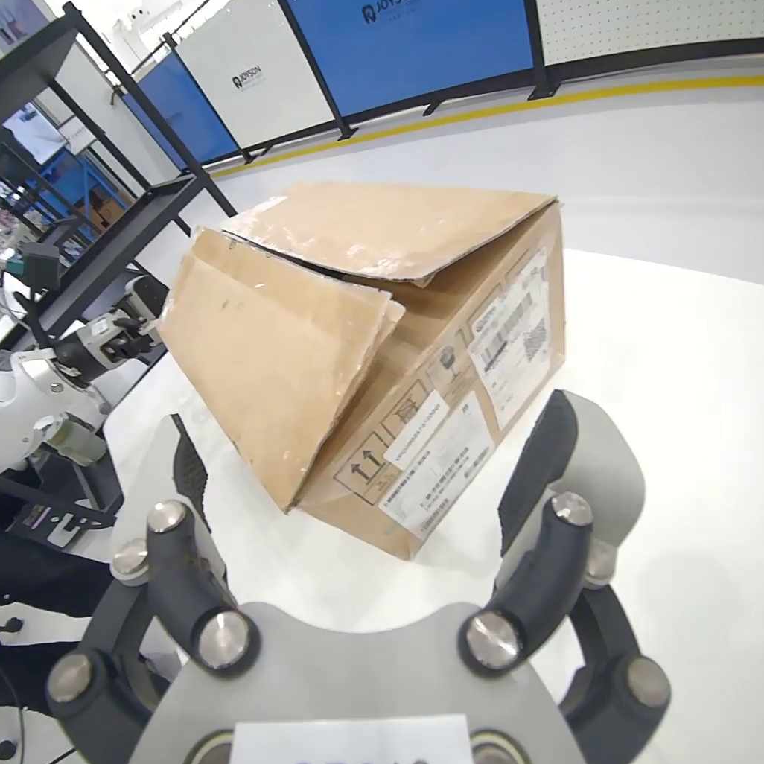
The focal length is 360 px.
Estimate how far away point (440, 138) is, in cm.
205.5
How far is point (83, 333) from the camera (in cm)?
39.5
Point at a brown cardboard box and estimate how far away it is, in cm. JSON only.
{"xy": [365, 358], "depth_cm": 17.2}
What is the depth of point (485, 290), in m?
0.20
